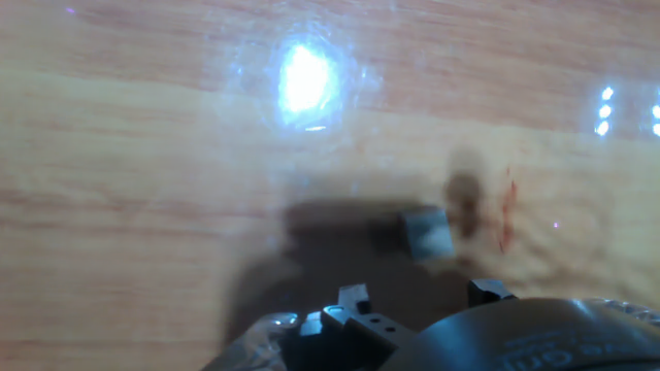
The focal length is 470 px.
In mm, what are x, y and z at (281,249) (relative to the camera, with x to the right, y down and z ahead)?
(-41, 45, 342)

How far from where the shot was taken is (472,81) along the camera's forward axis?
342mm

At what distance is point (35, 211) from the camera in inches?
12.87

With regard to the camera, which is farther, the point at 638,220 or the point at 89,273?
the point at 638,220

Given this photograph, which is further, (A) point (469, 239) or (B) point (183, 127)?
(A) point (469, 239)

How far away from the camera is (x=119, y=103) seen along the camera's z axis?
12.82 inches

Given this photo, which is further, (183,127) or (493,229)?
(493,229)

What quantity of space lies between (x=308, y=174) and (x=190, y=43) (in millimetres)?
123

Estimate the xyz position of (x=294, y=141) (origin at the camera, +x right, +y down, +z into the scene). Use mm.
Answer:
(-31, -34, 336)

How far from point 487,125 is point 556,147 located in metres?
0.056

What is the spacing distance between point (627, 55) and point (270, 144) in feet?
0.897

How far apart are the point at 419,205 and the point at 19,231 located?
0.285 meters

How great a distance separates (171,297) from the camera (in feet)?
1.110

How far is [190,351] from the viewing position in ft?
1.122

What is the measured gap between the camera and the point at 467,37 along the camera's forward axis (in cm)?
33.9

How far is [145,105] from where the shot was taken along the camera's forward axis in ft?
1.073

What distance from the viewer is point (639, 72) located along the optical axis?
0.351 meters

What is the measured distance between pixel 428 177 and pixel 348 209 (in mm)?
64

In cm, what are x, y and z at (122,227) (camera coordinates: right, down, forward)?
(-15.2, 2.7, 33.2)

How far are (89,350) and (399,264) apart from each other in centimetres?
23.3

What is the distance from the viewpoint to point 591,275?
361mm
